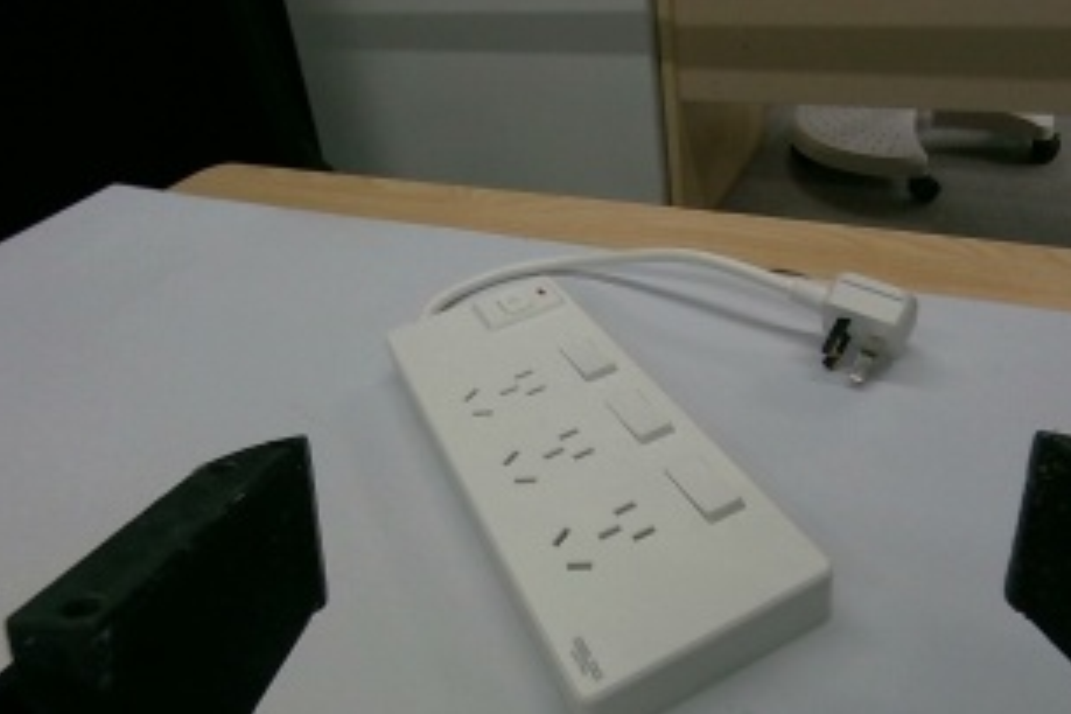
Operator: Tap the white power strip on its side farthest from the plug. Does it scoot right or left as the camera sees it?
Robot: right
Operator: Would the plug get closer to the centre if the camera's view shifted right?
Robot: yes
Operator: If the screen darkens row by row starting at the top, which of the white power strip or the plug goes dark first?
Robot: the plug
